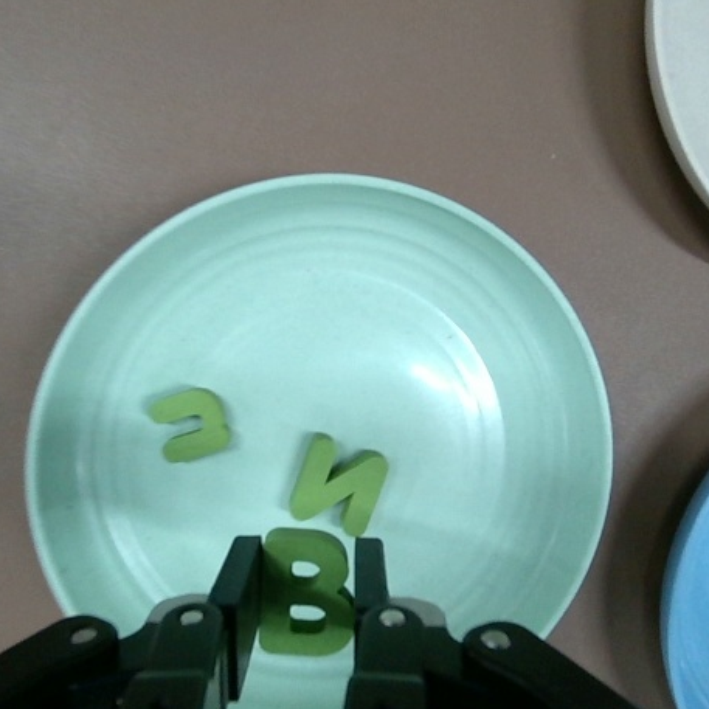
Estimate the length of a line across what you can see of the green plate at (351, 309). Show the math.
Actual size ≈ 19.5 cm
Edge pixels: (35, 400), (608, 408)
Apparent size = √((608 - 35)² + (408 - 400)²) = 573 px
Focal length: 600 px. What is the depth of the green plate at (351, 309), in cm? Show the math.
Depth = focal length × actual size / apparent size = 600 × 19.5 / 573 = 20.4 cm
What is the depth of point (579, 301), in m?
0.238
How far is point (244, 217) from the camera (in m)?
0.201
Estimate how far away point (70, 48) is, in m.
0.205
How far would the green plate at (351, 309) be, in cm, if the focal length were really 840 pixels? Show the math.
Depth = focal length × actual size / apparent size = 840 × 19.5 / 573 = 28.6 cm
